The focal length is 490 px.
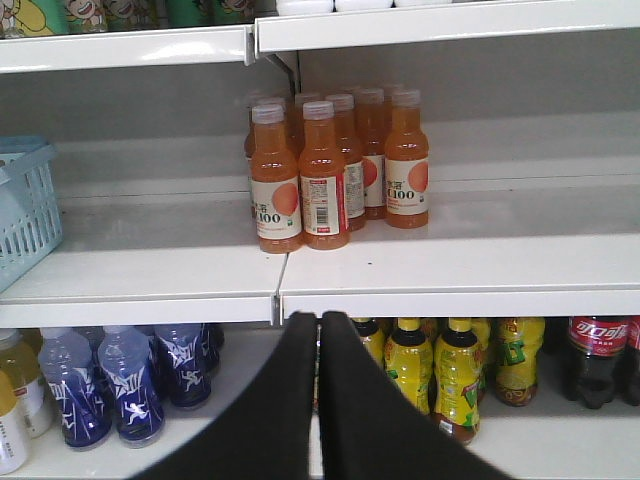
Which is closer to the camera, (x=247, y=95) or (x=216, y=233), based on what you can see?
(x=216, y=233)

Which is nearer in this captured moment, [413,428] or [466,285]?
[413,428]

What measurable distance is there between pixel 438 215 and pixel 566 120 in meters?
0.276

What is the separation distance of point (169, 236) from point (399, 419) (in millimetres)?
731

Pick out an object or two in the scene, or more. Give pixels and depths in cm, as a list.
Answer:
- dark cola bottles (596, 349): 72.4 cm
- orange drink bottles (321, 169): 64.0 cm

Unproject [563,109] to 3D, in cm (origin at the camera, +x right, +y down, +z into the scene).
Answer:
(40.1, -19.0, 80.9)

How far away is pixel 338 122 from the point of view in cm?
67.4

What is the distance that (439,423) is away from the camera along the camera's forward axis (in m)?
0.719

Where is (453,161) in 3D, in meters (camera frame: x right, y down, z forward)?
(0.235, -0.111, 0.855)

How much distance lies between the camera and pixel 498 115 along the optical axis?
82.2 centimetres

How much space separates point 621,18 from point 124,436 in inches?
32.27

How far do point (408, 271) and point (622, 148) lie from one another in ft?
1.588

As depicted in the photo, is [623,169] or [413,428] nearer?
[413,428]

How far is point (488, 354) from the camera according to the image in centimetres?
78.3

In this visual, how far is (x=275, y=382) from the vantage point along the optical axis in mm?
84

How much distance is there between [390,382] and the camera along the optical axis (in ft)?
0.282

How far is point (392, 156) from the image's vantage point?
2.301ft

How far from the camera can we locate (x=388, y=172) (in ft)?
2.349
